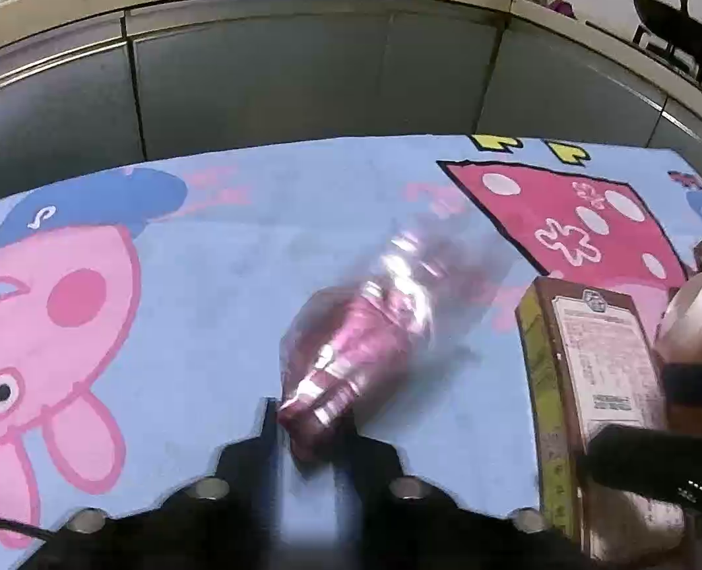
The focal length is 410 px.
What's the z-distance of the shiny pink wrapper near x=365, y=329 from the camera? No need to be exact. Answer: The depth of the shiny pink wrapper near x=365, y=329 is 11 centimetres.
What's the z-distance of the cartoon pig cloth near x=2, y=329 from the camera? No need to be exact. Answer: The depth of the cartoon pig cloth near x=2, y=329 is 13 centimetres.
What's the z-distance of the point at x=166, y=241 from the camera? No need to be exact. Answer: The depth of the point at x=166, y=241 is 18 centimetres.
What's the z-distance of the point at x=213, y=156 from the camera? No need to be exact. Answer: The depth of the point at x=213, y=156 is 24 centimetres.
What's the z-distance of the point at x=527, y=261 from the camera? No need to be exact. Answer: The depth of the point at x=527, y=261 is 21 centimetres.
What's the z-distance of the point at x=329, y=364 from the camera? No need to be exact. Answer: The depth of the point at x=329, y=364 is 10 centimetres.
